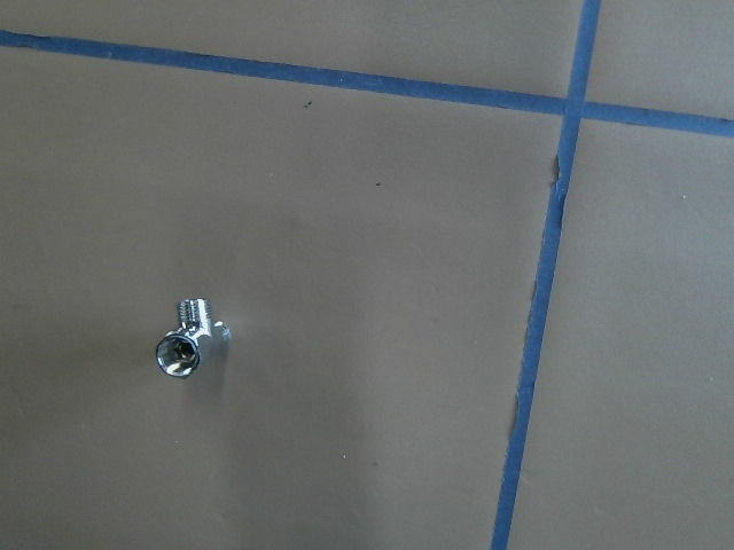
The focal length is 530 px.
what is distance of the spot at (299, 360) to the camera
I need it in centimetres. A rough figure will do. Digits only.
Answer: 34
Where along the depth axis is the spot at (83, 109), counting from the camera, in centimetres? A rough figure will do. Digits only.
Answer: 33
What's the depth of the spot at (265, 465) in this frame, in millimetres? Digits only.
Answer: 343
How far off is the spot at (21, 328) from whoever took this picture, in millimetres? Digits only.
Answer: 347
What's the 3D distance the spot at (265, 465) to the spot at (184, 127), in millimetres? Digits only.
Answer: 222
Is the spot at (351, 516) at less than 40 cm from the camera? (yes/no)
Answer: Yes.
